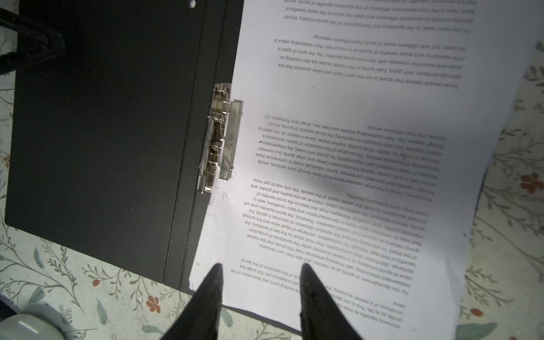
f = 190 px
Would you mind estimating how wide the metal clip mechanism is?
Approximately 3.2cm.
